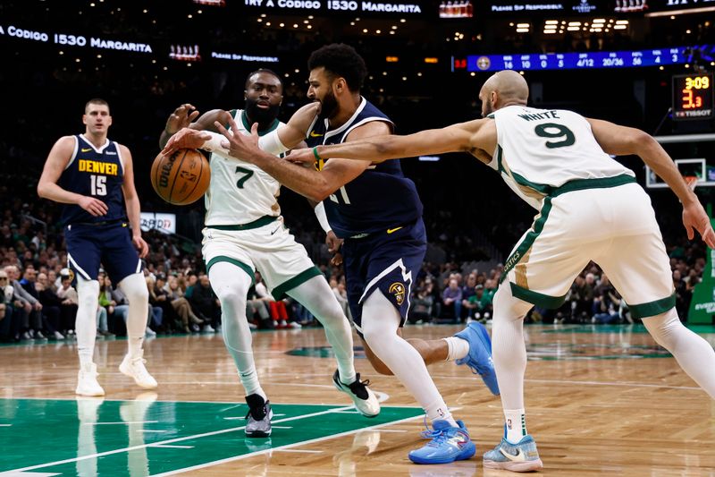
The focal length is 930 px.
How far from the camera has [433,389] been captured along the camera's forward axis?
464 cm

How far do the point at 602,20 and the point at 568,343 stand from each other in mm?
29828

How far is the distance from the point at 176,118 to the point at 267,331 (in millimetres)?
12862

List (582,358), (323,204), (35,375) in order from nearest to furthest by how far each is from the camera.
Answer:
(323,204) < (35,375) < (582,358)

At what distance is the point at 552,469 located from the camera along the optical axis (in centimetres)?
405

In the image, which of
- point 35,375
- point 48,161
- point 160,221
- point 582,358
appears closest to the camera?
point 48,161

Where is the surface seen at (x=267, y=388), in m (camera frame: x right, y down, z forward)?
(-0.73, 1.22, 7.61)

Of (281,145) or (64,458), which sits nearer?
(64,458)

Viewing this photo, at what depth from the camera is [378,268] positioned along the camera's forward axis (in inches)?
190

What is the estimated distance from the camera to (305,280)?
577 centimetres

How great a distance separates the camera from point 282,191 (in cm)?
3491

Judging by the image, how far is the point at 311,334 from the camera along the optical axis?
55.5 feet

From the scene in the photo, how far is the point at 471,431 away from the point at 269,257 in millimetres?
1628

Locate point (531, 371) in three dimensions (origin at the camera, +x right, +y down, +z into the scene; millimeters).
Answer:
(1652, 1265, 8883)

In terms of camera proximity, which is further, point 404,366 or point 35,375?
point 35,375

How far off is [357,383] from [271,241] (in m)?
1.04

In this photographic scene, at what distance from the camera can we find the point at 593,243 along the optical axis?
3.97m

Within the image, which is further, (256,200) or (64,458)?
(256,200)

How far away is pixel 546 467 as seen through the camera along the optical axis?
410cm

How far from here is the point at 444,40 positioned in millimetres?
40469

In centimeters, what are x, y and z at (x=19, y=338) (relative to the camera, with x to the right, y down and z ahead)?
(-536, 159, 1481)

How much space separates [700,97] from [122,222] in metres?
12.8

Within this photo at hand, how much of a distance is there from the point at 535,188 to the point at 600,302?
18008mm
